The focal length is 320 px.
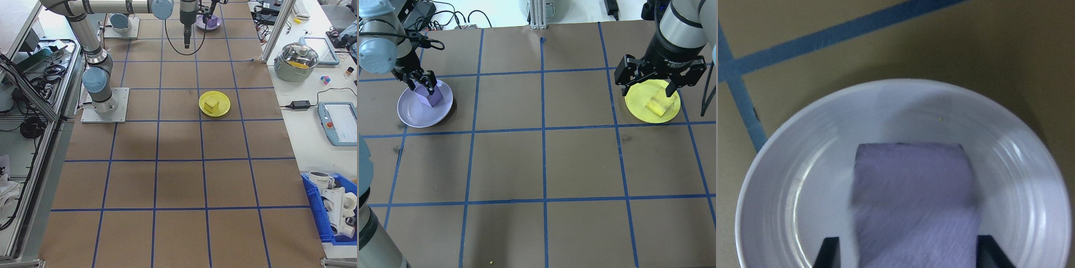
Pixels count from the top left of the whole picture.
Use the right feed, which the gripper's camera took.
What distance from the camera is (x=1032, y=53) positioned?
0.645ft

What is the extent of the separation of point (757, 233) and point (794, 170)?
0.05m

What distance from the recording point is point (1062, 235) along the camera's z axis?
0.636 ft

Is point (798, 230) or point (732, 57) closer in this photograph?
point (732, 57)

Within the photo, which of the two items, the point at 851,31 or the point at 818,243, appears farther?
the point at 818,243

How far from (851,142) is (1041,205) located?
0.13m

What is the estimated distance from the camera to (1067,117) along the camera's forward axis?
20.8 centimetres

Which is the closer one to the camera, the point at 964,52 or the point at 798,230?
the point at 964,52

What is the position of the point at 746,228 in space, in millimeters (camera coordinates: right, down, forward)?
(-94, 59, 196)

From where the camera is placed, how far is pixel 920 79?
7.80 inches

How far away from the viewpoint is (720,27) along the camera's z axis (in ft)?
0.61

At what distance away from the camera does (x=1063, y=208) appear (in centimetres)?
19.1

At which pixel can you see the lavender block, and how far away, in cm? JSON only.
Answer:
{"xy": [916, 219], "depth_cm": 15.2}

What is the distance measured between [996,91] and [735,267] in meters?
0.22

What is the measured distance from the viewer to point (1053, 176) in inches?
7.44

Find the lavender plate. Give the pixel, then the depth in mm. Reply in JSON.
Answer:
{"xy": [790, 178], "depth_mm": 204}

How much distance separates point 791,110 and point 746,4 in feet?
0.22

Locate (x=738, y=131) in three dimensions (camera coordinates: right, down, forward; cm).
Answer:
(-10.2, -0.2, 20.4)

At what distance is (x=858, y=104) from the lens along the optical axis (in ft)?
0.63
